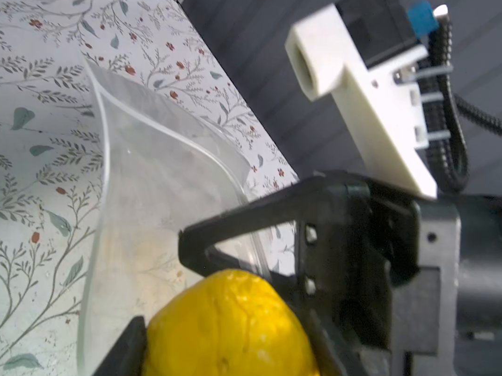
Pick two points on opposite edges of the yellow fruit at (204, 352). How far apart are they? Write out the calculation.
Real size: about 4.4 cm
Endpoints: (146, 352), (312, 352)
Size in pixels = 312 - 146 = 166 px
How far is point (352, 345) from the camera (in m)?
0.119
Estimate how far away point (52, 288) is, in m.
0.281
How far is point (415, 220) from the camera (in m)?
0.104
